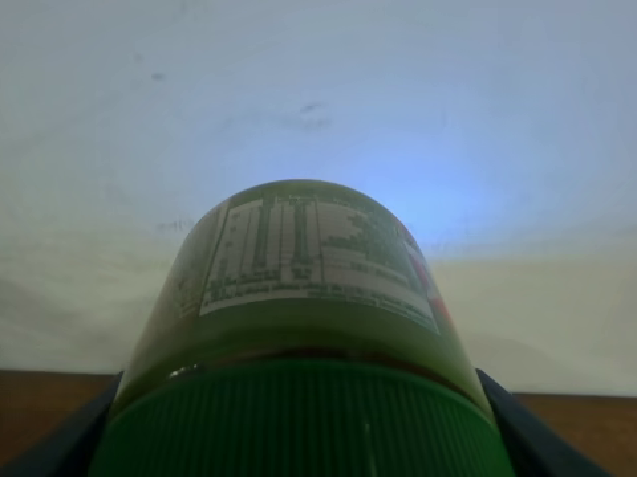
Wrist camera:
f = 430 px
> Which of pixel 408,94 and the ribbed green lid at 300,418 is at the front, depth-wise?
the ribbed green lid at 300,418
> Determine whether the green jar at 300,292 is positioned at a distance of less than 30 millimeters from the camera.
nope
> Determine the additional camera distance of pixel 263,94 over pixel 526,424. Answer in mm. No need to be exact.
about 121 millimeters
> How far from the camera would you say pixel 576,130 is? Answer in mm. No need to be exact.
about 179 millimeters
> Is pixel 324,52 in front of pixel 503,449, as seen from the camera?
nope
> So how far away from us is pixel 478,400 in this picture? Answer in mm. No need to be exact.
about 70 millimeters
